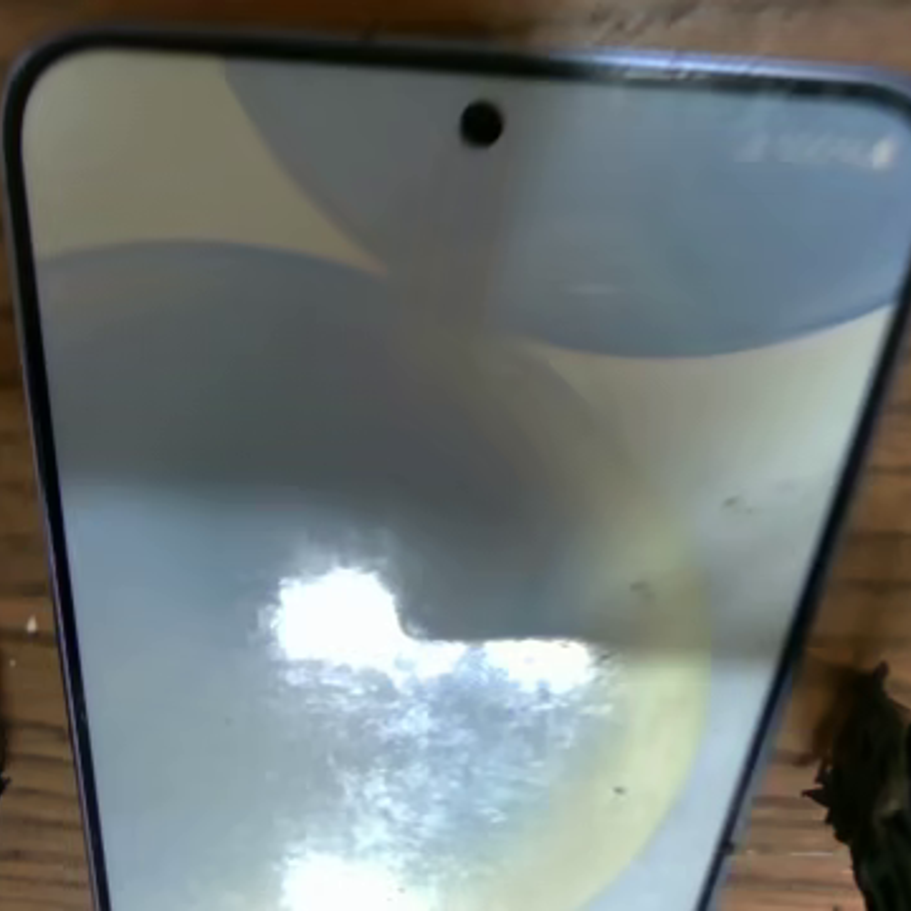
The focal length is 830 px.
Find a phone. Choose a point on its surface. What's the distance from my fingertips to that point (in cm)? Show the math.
Where the fingertips would meet: pixel (381, 748), depth ≈ 9.5 cm
Phone: pixel (464, 302), depth ≈ 7.1 cm
Forward = object depth - fingertip depth = 7.1 - 9.5 = -2.4 cm
Right of the fingertips ≈ 0.7 cm
Down from the fingertips ≈ -4.7 cm
Distance = sqrt(forward^2 + right^2 + down^2) = sqrt((-2.4)^2 + 0.7^2 + (-4.7)^2) = 5.3 cm
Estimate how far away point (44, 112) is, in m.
0.06
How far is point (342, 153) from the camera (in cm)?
6.6
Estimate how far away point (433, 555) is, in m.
0.08
